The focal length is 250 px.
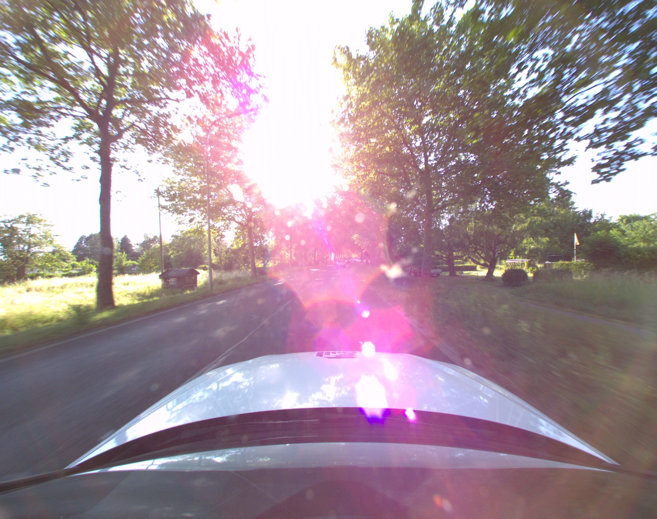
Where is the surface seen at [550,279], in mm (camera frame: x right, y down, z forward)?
(14627, 1446, 16538)

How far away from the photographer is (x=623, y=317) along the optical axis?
9.71m

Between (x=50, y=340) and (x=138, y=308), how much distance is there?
2.87 meters

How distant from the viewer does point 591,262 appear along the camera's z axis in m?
19.7

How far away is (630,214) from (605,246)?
48318mm

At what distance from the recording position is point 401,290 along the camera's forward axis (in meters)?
10.7

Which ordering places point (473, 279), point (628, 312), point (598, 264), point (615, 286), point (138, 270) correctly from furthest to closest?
1. point (138, 270)
2. point (473, 279)
3. point (598, 264)
4. point (615, 286)
5. point (628, 312)

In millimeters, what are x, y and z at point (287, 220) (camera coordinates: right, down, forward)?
(-5225, -4219, 28013)

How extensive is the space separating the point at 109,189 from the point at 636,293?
2211cm

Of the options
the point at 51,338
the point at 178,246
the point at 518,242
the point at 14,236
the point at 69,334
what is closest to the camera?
the point at 51,338

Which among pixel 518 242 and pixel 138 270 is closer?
pixel 518 242

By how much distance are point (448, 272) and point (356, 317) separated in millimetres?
39615

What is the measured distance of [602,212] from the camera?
48515mm

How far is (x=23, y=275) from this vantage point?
37.6 m

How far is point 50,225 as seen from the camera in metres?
38.8

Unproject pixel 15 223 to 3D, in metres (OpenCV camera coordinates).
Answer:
(-45.58, -4.84, 35.27)

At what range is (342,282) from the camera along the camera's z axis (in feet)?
56.3

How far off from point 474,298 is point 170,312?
8748 mm

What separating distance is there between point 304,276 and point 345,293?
511 inches

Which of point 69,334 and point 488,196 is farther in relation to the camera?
point 488,196

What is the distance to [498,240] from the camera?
25.2 metres

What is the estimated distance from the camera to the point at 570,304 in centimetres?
1214

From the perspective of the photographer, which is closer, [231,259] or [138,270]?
[231,259]
